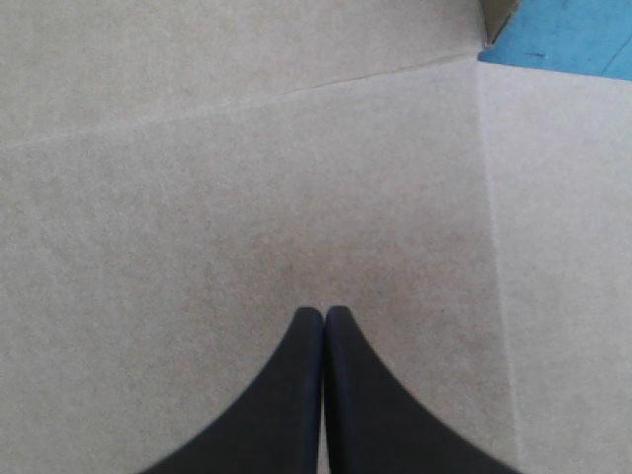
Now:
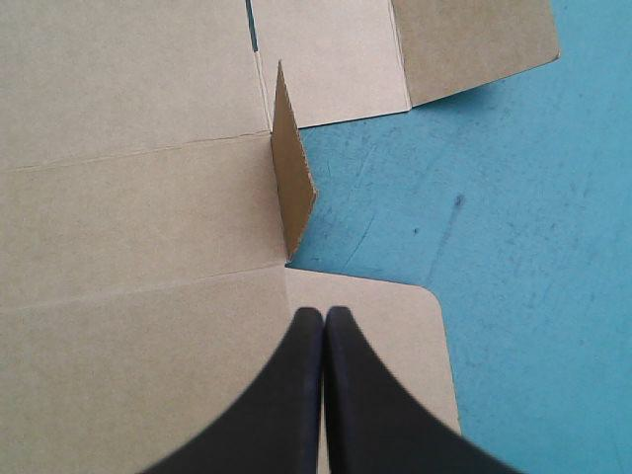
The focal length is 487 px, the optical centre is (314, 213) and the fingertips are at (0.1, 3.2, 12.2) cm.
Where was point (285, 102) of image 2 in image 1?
out of view
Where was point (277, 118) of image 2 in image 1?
out of view
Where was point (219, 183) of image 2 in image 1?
out of view
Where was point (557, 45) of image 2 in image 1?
out of view
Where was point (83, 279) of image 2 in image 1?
[97, 96]
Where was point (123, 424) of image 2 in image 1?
[186, 339]
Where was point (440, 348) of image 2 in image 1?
out of view
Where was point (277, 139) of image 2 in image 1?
out of view
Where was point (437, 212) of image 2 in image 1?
out of view
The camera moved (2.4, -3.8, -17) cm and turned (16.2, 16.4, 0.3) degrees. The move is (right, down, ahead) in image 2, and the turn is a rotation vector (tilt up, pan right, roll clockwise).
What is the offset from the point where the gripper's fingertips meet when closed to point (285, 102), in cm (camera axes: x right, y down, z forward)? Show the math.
Same point in image 1: out of view, so can't triangulate
Depth by eye ~ 27.0 cm
Right of the camera = (x - centre x) * depth / focal length = (285 - 314) * 27.0 / 487 = -1.6 cm
Down from the camera = (y - centre y) * depth / focal length = (102 - 213) * 27.0 / 487 = -6.2 cm
From the fingertips = (right, down, depth) - fingertips = (-1.6, -6.2, 27.0) - (0.1, 3.2, 12.2) = (-1.7, -9.4, 14.8) cm
Would the fingertips close on that exact spot? no
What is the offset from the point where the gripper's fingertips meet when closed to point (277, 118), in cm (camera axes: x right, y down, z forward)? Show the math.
Same point in image 1: out of view, so can't triangulate
Depth by eye ~ 30.8 cm
Right of the camera = (x - centre x) * depth / focal length = (277 - 314) * 30.8 / 487 = -2.3 cm
Down from the camera = (y - centre y) * depth / focal length = (118 - 213) * 30.8 / 487 = -6.0 cm
From the fingertips = (right, down, depth) - fingertips = (-2.3, -6.0, 30.8) - (0.1, 3.2, 12.2) = (-2.4, -9.2, 18.6) cm
Would the fingertips close on that exact spot? no
